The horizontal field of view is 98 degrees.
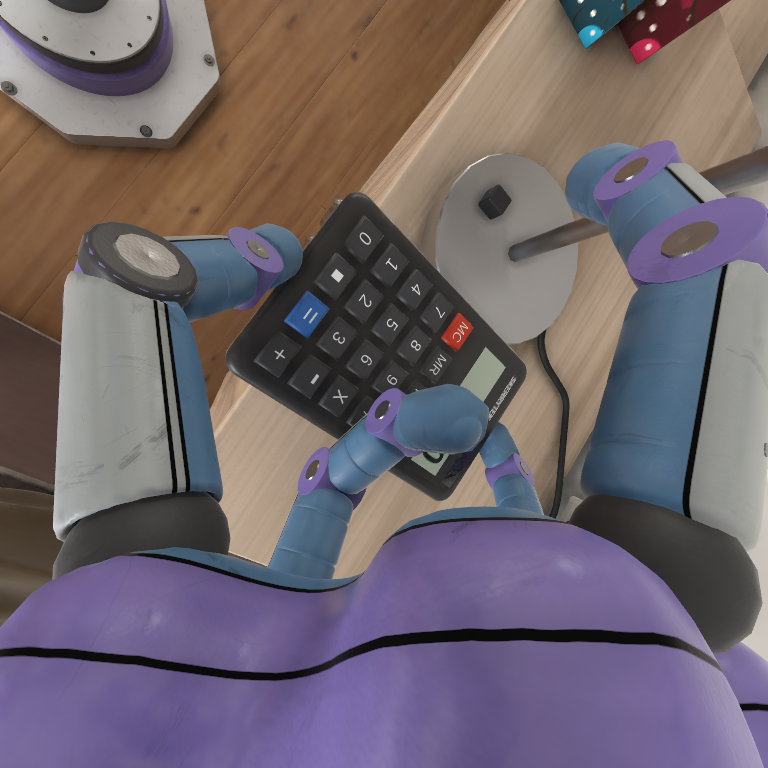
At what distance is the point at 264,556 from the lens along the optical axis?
0.769ft

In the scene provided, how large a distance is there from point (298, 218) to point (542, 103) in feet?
2.878

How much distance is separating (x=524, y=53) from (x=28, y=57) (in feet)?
3.536

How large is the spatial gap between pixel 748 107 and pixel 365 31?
109.1 centimetres

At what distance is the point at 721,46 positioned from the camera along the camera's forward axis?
345mm

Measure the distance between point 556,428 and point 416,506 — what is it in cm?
16.4

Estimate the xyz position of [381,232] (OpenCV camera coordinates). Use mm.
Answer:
(-1, -71, 154)

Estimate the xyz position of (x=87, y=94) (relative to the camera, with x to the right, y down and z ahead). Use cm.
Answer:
(-67.8, -66.2, 75.8)

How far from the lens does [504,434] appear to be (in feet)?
0.655

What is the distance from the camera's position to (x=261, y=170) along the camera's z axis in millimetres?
952

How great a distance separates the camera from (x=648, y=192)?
82 millimetres

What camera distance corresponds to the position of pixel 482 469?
30.1 cm

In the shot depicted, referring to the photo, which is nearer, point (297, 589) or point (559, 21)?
point (297, 589)

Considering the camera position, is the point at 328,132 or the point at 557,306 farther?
the point at 328,132

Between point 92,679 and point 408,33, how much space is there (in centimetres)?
154.1

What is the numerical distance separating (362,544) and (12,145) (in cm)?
117.6

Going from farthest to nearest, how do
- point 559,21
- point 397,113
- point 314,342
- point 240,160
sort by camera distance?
point 397,113
point 240,160
point 559,21
point 314,342

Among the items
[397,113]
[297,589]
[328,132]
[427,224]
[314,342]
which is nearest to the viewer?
[297,589]

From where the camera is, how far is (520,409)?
0.308 metres

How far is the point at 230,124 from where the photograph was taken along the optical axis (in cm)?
90.9

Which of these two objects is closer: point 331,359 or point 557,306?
point 331,359

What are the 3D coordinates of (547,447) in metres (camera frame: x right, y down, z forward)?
(0.162, 0.063, 0.329)

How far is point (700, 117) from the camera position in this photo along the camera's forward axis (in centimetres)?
34.8
